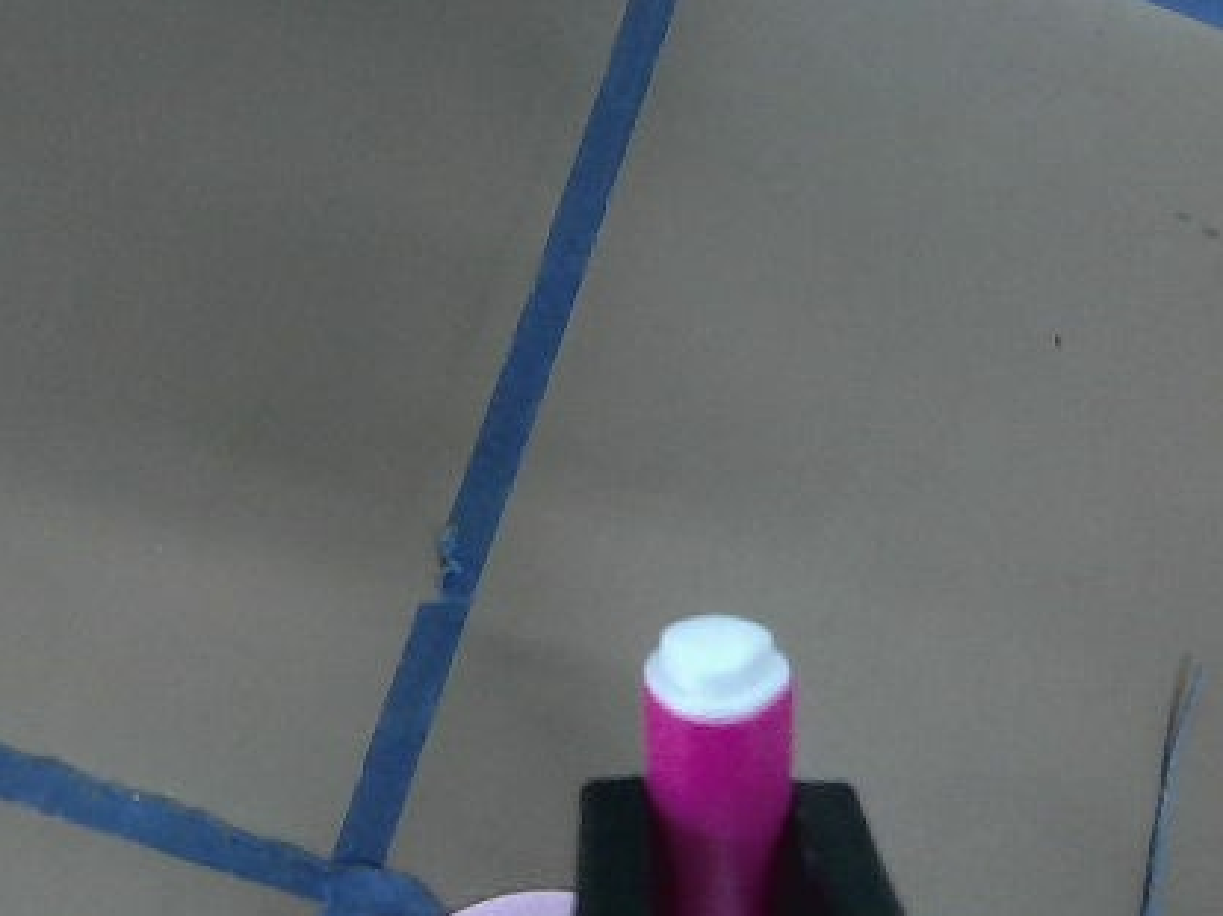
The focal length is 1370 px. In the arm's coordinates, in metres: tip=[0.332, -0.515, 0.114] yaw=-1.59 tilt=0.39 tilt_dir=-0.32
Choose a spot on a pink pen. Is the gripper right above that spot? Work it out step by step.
Pink pen: at (719, 687)
Where the gripper would land: (718, 870)
Gap right in the image ≈ -0.003 m
Gap up in the image ≈ 0.020 m
Image right, in the arm's axes = (cos(yaw), sin(yaw)) = (cos(-1.59), sin(-1.59)) = (-0.019, -1.000)
Image up, in the arm's axes = (-sin(yaw), cos(yaw)) = (1.000, -0.019)
Move = gap right × image right + gap up × image up = -0.003 × (-0.019, -1.000) + 0.020 × (1.000, -0.019) = (0.020, 0.003) m
Target = tip + move = (0.332, -0.515) + (0.020, 0.003) = (0.352, -0.512) m
Distance to move = √(0.020² + 0.003²) = 0.02022 m
Lined up (within 0.02 m)? 0.02022 ≥ 0.02, so no
